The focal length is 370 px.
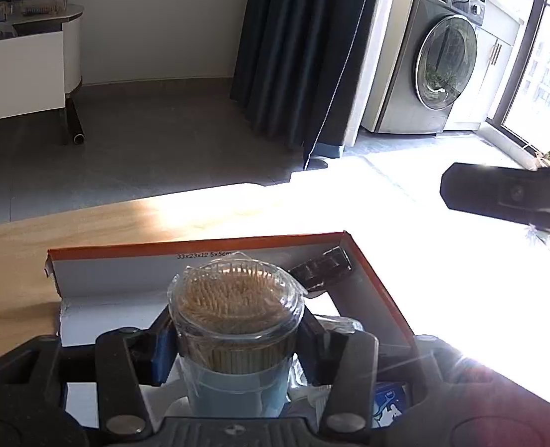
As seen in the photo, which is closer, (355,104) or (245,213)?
(245,213)

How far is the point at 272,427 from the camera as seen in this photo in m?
0.060

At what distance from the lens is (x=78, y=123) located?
1.125 metres

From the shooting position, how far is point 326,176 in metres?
1.221

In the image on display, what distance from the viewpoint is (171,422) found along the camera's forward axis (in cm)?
5.9

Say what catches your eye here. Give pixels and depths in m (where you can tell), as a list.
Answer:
- clear toothpick jar (236, 312)
- orange-edged cardboard box (375, 284): 0.258 m
- wooden counter (5, 257): 0.246 m

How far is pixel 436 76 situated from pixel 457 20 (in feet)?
0.951

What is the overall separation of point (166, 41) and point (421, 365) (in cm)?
150.2

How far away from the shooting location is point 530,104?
191.1 centimetres

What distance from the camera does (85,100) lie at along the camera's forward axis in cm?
128.6

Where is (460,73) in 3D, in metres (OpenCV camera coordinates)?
(0.930, -0.731, 1.571)

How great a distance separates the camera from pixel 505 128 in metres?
2.094

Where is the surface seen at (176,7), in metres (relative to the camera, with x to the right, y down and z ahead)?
(-0.357, -0.833, 1.225)

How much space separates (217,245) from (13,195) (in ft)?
2.867

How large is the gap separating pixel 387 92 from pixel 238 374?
1.553 meters

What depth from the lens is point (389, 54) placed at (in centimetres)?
137.8

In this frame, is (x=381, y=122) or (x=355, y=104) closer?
(x=355, y=104)

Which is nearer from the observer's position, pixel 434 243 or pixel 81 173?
pixel 81 173
